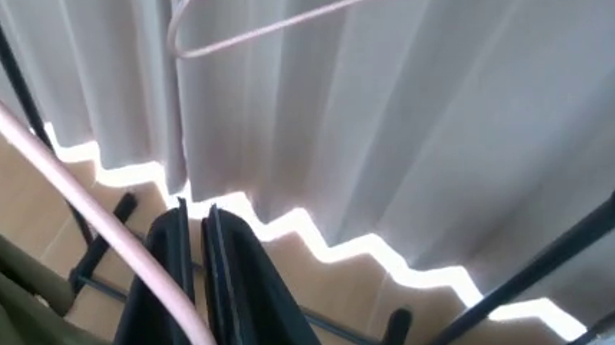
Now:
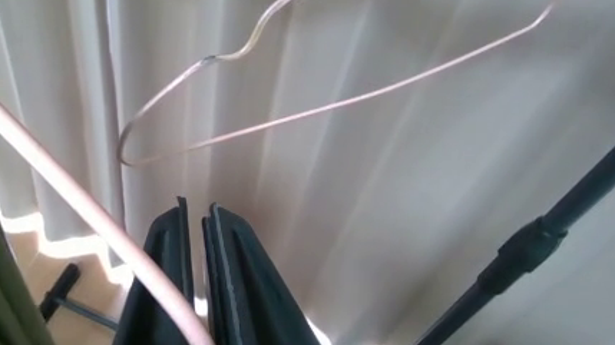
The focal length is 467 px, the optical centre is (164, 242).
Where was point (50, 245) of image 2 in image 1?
[107, 173]
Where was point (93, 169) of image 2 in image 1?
[148, 91]
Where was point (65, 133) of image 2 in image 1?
[116, 52]
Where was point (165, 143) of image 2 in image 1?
[224, 57]
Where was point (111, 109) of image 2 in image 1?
[164, 20]
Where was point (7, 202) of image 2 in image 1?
[63, 130]
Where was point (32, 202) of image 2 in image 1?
[87, 130]
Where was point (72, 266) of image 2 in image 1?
[128, 196]
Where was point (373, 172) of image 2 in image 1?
[469, 78]
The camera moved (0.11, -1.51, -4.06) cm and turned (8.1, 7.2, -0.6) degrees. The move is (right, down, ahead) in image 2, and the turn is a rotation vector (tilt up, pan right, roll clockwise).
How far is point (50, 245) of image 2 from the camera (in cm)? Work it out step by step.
Same point in image 1: (107, 173)
Lens distortion: small
Without the rotation = (107, 173) rotated by (-8.1, -7.2, 0.6) degrees = (47, 238)
Parallax in y = 238 - 245 = -7 px, too small to triangulate
Depth by eye: about 130.1 cm
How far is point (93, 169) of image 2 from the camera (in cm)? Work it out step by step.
Same point in image 1: (148, 91)
Lens distortion: small
Without the rotation = (148, 91) rotated by (-8.1, -7.2, 0.6) degrees = (91, 159)
Parallax in y = 159 - 169 = -10 px
Pixels from centre = 159 - 242 = -83 px
Depth = (focal length * move down - pixels from centre * move ahead) / parallax = (467 * (-1.51) - (-83) * (-4.06)) / (-10) = (-705.17 - 336.98) / (-10) = -1042.15 / (-10) = 104.2 cm
